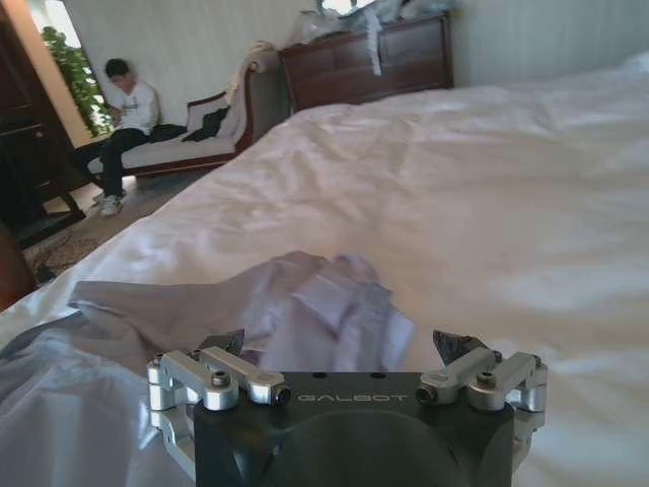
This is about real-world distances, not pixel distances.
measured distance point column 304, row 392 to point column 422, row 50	2.860 m.
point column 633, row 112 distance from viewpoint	0.722 m.
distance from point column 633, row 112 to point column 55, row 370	0.946 m.
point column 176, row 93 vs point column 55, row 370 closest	Point column 55, row 370.
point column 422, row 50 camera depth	2.574 m.
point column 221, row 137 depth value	3.029 m.
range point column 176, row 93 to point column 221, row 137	1.142 m.
